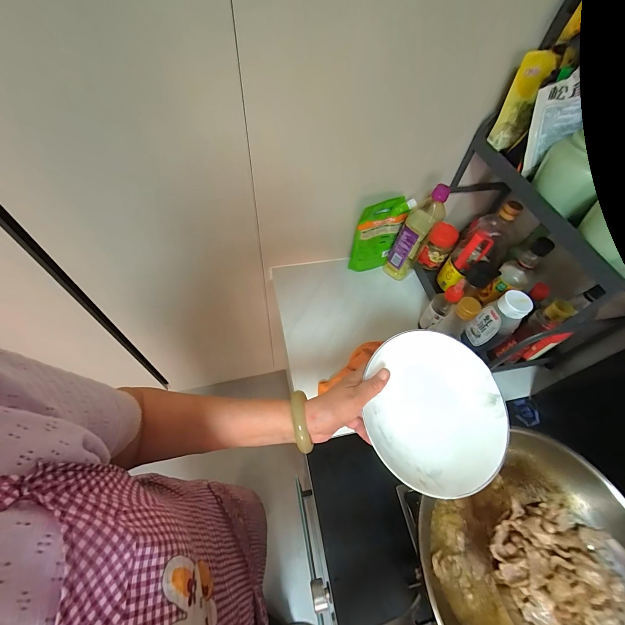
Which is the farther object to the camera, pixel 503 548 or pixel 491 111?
pixel 491 111

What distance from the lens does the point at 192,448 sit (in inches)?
13.83

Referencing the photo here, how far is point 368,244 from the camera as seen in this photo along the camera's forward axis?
750 mm

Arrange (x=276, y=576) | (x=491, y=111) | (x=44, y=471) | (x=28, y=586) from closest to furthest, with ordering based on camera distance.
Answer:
(x=28, y=586), (x=44, y=471), (x=491, y=111), (x=276, y=576)

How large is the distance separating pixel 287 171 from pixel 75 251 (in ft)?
1.531

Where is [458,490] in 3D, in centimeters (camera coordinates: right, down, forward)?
(17.3, 21.1, 35.5)

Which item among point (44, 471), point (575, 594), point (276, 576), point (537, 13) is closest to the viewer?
point (44, 471)

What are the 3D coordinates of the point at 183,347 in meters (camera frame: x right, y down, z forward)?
(-0.384, 0.104, 0.889)

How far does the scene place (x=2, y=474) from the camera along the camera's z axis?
16.0 cm

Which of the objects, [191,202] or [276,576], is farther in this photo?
[276,576]

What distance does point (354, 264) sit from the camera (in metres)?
0.785

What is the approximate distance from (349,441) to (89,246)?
66.3 cm

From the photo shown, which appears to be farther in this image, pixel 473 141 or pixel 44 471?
pixel 473 141

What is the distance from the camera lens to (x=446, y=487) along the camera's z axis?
35.8 centimetres

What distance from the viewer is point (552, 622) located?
32.1 centimetres

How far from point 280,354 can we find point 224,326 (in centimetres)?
20.0

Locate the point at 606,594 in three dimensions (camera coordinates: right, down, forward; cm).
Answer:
(31.0, 29.8, 31.6)

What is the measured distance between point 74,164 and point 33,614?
1.578 feet

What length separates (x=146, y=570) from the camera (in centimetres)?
19.1

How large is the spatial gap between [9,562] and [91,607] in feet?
0.161

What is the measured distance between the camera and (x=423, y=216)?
0.680 m

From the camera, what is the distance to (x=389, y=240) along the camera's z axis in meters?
0.732

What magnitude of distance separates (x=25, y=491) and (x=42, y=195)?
513mm
